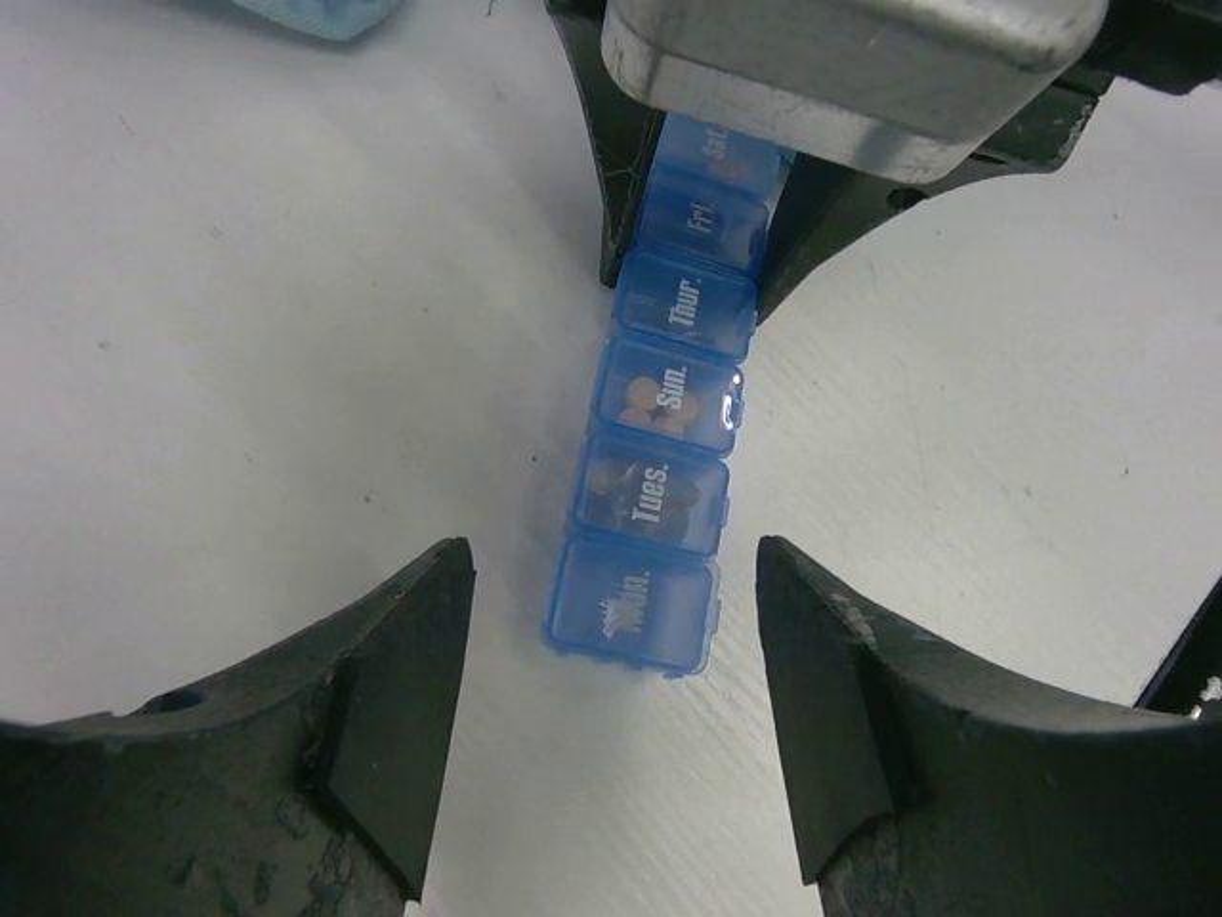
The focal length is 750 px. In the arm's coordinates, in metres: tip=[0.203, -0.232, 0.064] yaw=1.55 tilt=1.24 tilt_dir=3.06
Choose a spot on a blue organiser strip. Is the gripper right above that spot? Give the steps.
Blue organiser strip: at (634, 593)
Going straight down, the gripper lands at: (587, 585)
Offset right in the picture ≈ 0.012 m
Offset up in the picture ≈ -0.002 m
Picture right, in the arm's axes = (cos(yaw), sin(yaw)) = (cos(1.55), sin(1.55)) = (0.021, 1.000)
Picture up, in the arm's axes = (-sin(yaw), cos(yaw)) = (-1.000, 0.021)
Move = offset right × picture right + offset up × picture up = 0.012 × (0.021, 1.000) + (-0.002) × (-1.000, 0.021) = (0.002, 0.012) m
Target = tip + move = (0.203, -0.232) + (0.002, 0.012) = (0.205, -0.220) m
Length of the move = √(0.002² + 0.012²) = 0.012 m
Lined up (within 0.02 m)? 0.012 < 0.02, so yes
